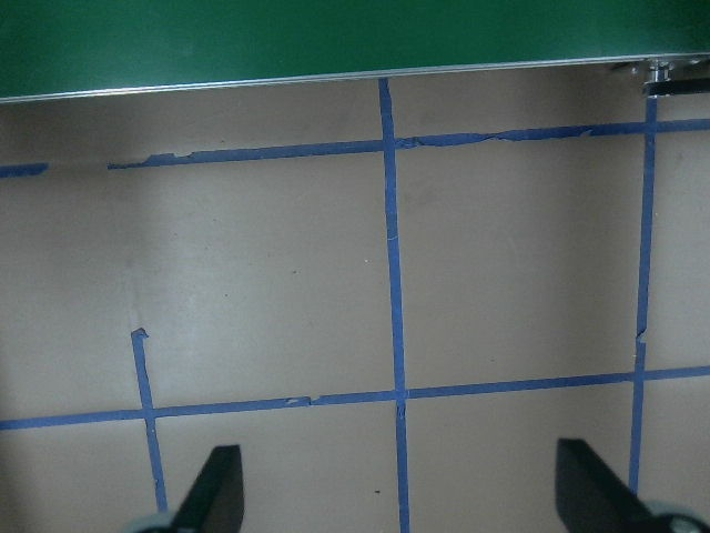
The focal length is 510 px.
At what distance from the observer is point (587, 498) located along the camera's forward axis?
0.12 meters

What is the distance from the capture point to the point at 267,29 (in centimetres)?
37.0

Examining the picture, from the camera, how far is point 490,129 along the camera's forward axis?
1.512 feet

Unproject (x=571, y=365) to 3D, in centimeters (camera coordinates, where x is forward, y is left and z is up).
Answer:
(50.8, -21.0, -9.9)

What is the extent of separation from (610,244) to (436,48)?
0.832 ft

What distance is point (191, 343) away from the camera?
490mm

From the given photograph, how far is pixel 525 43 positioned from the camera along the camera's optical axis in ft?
1.24

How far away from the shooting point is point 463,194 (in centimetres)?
47.2

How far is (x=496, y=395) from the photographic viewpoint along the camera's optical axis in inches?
20.15

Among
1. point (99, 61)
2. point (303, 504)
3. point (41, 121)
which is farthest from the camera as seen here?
point (303, 504)

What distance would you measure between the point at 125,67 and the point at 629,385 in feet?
1.75

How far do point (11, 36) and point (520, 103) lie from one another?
405mm

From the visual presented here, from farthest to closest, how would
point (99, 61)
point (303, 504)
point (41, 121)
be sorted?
point (303, 504) → point (41, 121) → point (99, 61)

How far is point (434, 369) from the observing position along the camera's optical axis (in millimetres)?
504

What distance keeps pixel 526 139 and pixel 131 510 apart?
20.98 inches

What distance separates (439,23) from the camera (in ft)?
1.23

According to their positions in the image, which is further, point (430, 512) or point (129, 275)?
point (430, 512)

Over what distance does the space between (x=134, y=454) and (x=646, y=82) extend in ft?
1.91

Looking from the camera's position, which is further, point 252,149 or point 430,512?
point 430,512

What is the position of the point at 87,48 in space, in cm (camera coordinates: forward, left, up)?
(36.8, 19.6, 15.7)

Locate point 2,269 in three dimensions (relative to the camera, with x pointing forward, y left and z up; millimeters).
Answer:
(470, 328, -3)

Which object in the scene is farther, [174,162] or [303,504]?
[303,504]

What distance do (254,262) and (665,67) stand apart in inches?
15.12
